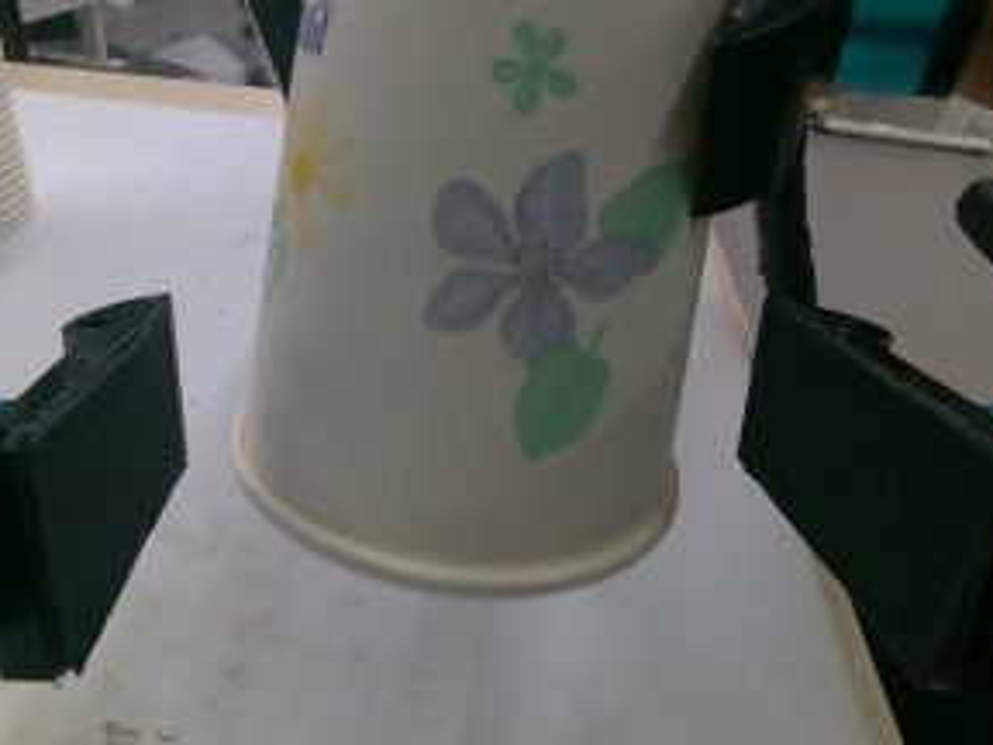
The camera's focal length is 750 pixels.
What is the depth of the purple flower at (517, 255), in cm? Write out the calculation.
Real size ≈ 2.3 cm
Opposite edges: (427, 323), (585, 206)
Size in pixels = √((585 − 427)² + (323 − 206)²) = 197 px
Distance = focal length × real size ÷ size in pixels = 750 × 2.3 ÷ 197 = 8.8 cm
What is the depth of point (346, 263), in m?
0.094
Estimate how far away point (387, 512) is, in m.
0.100
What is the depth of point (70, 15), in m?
2.582
